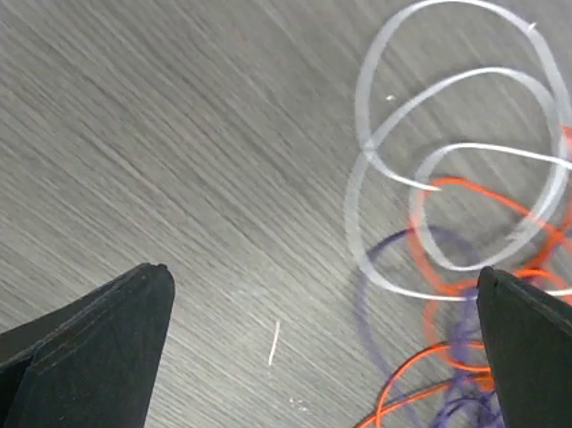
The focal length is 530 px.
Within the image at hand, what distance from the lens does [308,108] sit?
222 mm

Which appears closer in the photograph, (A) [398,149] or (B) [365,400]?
(A) [398,149]

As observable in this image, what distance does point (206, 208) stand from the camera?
0.747 ft

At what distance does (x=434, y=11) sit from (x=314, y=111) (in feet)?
0.22

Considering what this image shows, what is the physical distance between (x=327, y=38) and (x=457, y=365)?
0.18 meters

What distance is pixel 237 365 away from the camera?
25.2 cm

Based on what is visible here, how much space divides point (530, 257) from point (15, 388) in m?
0.25

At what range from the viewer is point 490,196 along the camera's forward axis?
0.25 m

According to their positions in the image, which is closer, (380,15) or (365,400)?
(380,15)

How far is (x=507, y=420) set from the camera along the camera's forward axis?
12.2 centimetres

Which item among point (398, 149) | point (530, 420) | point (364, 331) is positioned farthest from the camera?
point (364, 331)

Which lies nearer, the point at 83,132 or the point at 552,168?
the point at 83,132

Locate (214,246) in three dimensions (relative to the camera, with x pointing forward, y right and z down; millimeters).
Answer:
(233, -30, 14)

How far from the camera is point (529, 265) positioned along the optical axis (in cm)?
26.4

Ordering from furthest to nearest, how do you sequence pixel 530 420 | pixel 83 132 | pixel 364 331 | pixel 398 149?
1. pixel 364 331
2. pixel 398 149
3. pixel 83 132
4. pixel 530 420

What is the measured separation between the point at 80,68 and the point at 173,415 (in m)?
0.16

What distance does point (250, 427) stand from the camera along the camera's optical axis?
264 mm

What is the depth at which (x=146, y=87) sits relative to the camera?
210 millimetres

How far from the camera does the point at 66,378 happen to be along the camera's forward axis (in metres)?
0.10

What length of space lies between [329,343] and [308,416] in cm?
4.2

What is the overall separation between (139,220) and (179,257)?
2.3cm

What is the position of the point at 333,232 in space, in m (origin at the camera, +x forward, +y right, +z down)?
(0.240, 0.022, 0.009)

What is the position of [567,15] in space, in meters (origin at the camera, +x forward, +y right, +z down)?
(0.227, 0.126, -0.090)
